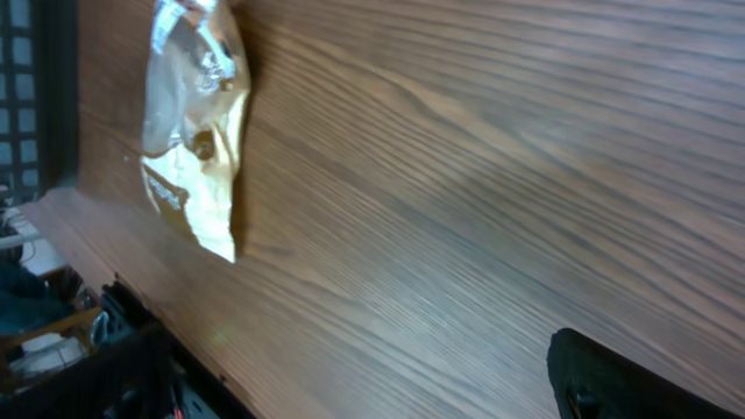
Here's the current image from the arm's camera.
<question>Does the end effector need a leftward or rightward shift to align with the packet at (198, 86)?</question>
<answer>left</answer>
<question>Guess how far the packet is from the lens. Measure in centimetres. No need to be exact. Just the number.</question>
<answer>28</answer>
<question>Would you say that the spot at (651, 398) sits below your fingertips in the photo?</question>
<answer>yes</answer>
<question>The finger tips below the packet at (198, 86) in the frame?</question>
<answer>yes</answer>
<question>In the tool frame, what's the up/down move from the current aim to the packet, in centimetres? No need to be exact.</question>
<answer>up: 4</answer>
